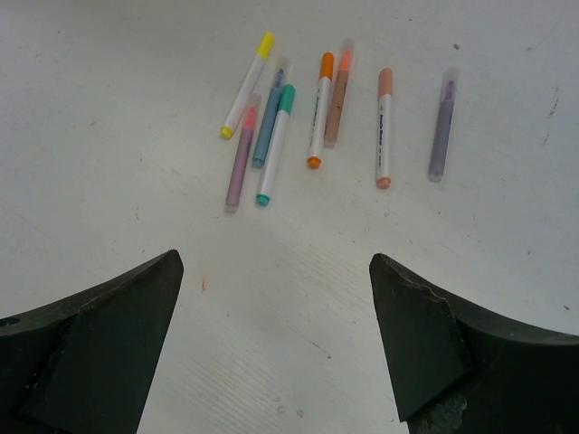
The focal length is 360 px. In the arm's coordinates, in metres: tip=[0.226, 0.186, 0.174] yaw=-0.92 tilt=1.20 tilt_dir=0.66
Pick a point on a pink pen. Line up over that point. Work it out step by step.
Pink pen: pixel (232, 202)
Where the gripper would land: (290, 298)
Error right in the image ≈ -0.052 m
Error up in the image ≈ 0.082 m
Image right, in the arm's axes = (cos(yaw), sin(yaw)) = (cos(-0.92), sin(-0.92)) = (0.606, -0.796)
Image up, in the arm's axes = (-sin(yaw), cos(yaw)) = (0.796, 0.606)
Move = error right × image right + error up × image up = -0.052 × (0.606, -0.796) + 0.082 × (0.796, 0.606) = (0.034, 0.091) m
Target = tip + move = (0.226, 0.186) + (0.034, 0.091) = (0.260, 0.277) m
Distance to move = √(0.034² + 0.091²) = 0.097 m
Lined up before the move (within 0.02 m)? 0.097 ≥ 0.02, so no
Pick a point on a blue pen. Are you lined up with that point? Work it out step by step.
Blue pen: pixel (262, 145)
Where the gripper would land: (290, 298)
Error right in the image ≈ -0.025 m
Error up in the image ≈ 0.139 m
Image right, in the arm's axes = (cos(yaw), sin(yaw)) = (cos(-0.92), sin(-0.92)) = (0.606, -0.796)
Image up, in the arm's axes = (-sin(yaw), cos(yaw)) = (0.796, 0.606)
Move = error right × image right + error up × image up = -0.025 × (0.606, -0.796) + 0.139 × (0.796, 0.606) = (0.095, 0.104) m
Target = tip + move = (0.226, 0.186) + (0.095, 0.104) = (0.321, 0.290) m
Distance to move = √(0.095² + 0.104²) = 0.141 m
Lined up (within 0.02 m)? 0.141 ≥ 0.02, so no
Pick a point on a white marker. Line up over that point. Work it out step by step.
White marker: pixel (282, 117)
Where the gripper would land: (290, 298)
Error right in the image ≈ -0.007 m
Error up in the image ≈ 0.166 m
Image right, in the arm's axes = (cos(yaw), sin(yaw)) = (cos(-0.92), sin(-0.92)) = (0.606, -0.796)
Image up, in the arm's axes = (-sin(yaw), cos(yaw)) = (0.796, 0.606)
Move = error right × image right + error up × image up = -0.007 × (0.606, -0.796) + 0.166 × (0.796, 0.606) = (0.128, 0.106) m
Target = tip + move = (0.226, 0.186) + (0.128, 0.106) = (0.354, 0.292) m
Distance to move = √(0.128² + 0.106²) = 0.166 m
Lined up before the move (within 0.02 m)? 0.166 ≥ 0.02, so no
